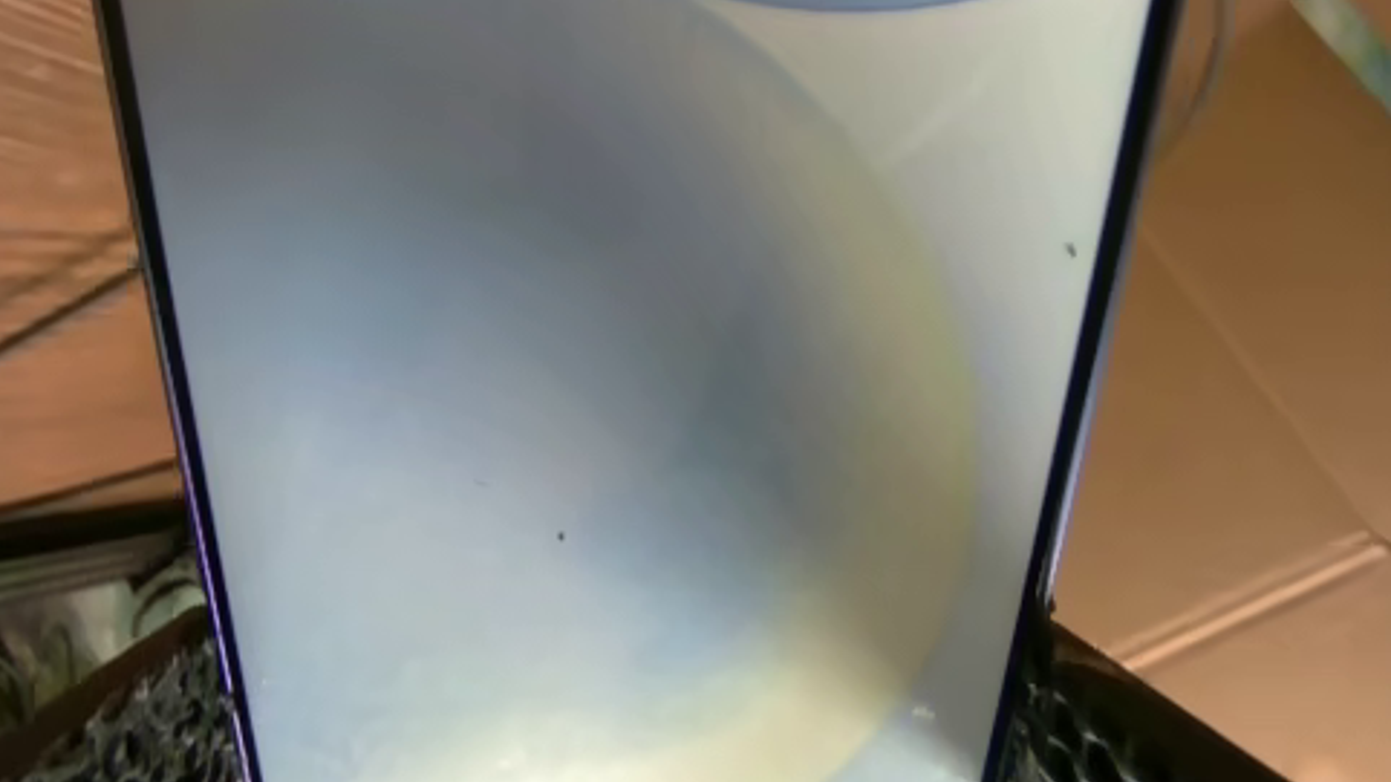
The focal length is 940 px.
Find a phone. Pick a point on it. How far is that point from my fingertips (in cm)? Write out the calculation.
Where the fingertips would meet: pixel (628, 659), depth ≈ 9.5 cm
Phone: pixel (639, 96), depth ≈ 6.8 cm
Ahead = object depth - fingertip depth = 6.8 - 9.5 = -2.7 cm
Right of the fingertips ≈ 0.1 cm
Down from the fingertips ≈ -5.0 cm
Straight-line distance = √(ahead² + right² + down²) = √((-2.7)² + 0.1² + (-5.0)²) = 5.7 cm
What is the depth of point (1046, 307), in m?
0.075
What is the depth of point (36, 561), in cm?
42.0
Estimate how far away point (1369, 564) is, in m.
0.794
